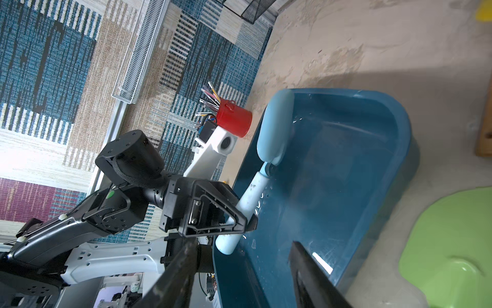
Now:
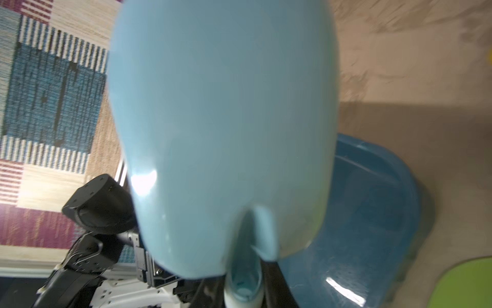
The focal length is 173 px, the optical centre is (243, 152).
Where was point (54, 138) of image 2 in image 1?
[33, 103]
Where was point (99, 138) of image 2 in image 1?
[85, 108]
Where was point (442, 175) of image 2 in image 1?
[427, 127]
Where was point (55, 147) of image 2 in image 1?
[34, 113]
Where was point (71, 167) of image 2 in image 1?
[51, 136]
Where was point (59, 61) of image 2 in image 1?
[42, 18]
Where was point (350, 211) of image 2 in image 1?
[340, 172]
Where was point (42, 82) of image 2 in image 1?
[22, 40]
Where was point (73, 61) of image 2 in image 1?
[59, 20]
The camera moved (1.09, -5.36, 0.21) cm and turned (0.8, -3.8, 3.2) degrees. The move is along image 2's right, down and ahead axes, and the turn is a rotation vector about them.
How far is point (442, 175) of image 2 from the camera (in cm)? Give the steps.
Match in image 1: (427, 127)
Lens distortion: small
Without the rotation = (427, 127) rotated by (-0.8, 3.8, -3.2) degrees = (451, 116)
Shift in y = 116 − 175 = -59 px
Pixels from centre = 116 − 152 = -36 px
Depth = (focal length × move down − pixels from centre × move ahead) ÷ shift = (173 × (-5.36) − (-36) × 0.21) ÷ (-59) = (-927.28 − (-7.56)) ÷ (-59) = -919.72 ÷ (-59) = 15.6 cm
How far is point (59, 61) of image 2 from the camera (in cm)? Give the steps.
Match in image 1: (42, 18)
Lens distortion: small, but non-square pixels can throw off triangulation
Depth by eye ≈ 52.4 cm
